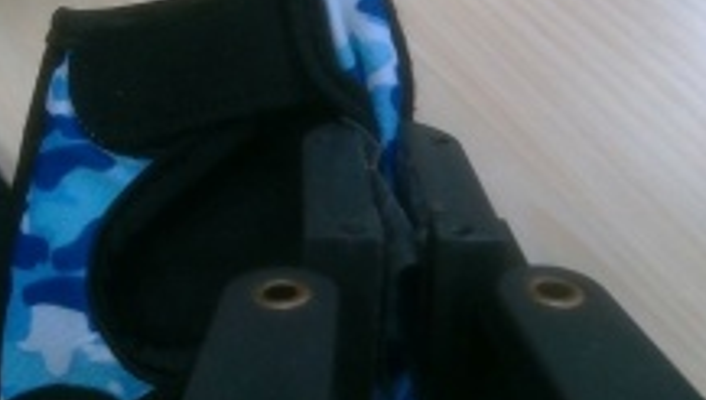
Input: How far from the camera would you say the surface at x=567, y=154 is in centimeters? Tell me briefly.
Output: Its depth is about 24 centimeters.
Input: Which is at a greater distance from the camera, the surface at x=665, y=105 or the surface at x=255, y=24? Tell me briefly.
Output: The farther one is the surface at x=665, y=105.
Input: How far back from the lens is the surface at x=691, y=278 in centimeters? Tell me briefly.
Output: 23 centimeters, roughly.
